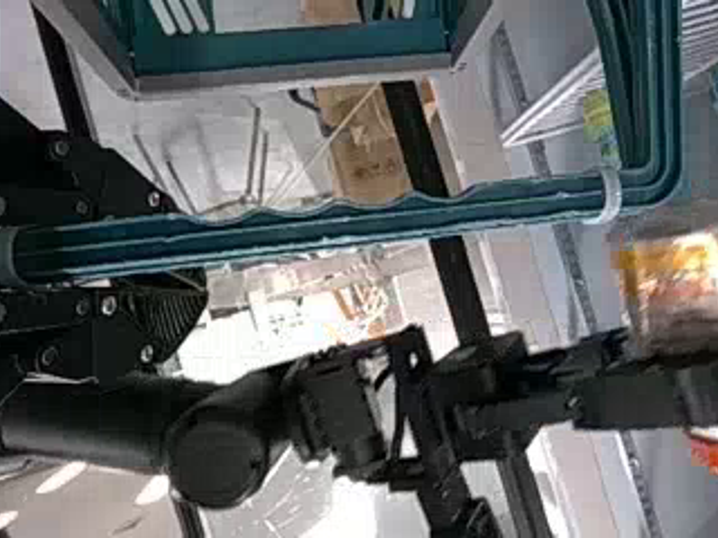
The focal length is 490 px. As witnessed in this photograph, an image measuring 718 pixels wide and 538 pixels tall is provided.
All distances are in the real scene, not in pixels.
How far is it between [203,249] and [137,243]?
0.057ft

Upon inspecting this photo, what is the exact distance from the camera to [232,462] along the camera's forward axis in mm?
333

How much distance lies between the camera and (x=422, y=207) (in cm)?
16.1

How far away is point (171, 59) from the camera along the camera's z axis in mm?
313

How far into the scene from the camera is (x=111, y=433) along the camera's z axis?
1.239 feet

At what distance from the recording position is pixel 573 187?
6.68 inches

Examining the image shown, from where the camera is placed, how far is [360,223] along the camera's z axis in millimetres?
156

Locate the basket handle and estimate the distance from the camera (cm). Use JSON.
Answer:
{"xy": [353, 227], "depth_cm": 15.5}

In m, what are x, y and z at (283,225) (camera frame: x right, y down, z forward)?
(-0.023, -0.014, 0.150)

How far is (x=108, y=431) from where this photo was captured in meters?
0.378

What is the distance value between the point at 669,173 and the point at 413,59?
0.208 m

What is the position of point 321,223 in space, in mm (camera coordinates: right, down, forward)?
(-12, -14, 153)

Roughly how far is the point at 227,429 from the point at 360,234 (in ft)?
0.771

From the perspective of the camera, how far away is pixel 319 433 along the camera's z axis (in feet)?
1.147
